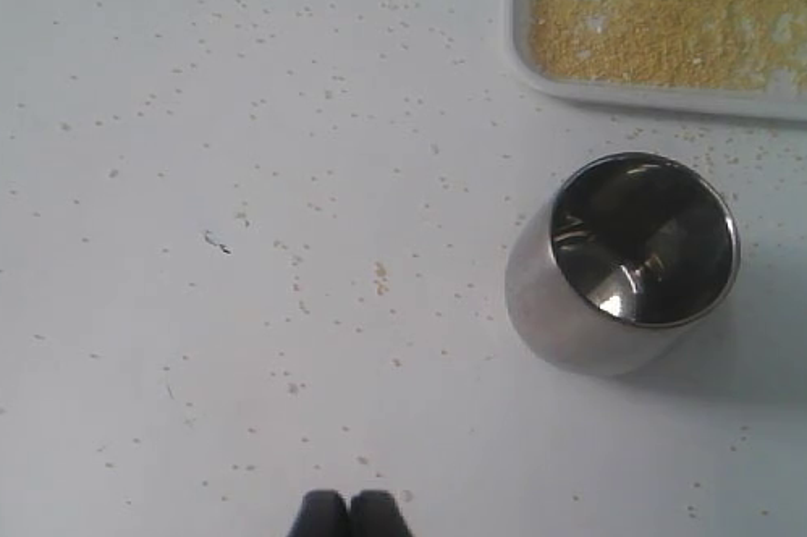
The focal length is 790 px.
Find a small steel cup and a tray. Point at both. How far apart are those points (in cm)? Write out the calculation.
Small steel cup: pixel (623, 261), depth ~ 33.8 cm
Tray: pixel (781, 105), depth ~ 37.0 cm
Offset in the image plane ~ 11.2 cm
Depth offset = 37.0 - 33.8 = 3.2 cm
Distance = sqrt(offset in the image plane**2 + depth offset**2) = sqrt(11.2**2 + 3.2**2) = 11.6 cm
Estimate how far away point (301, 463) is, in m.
0.32
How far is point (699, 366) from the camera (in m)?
0.34
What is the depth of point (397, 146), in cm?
36.8
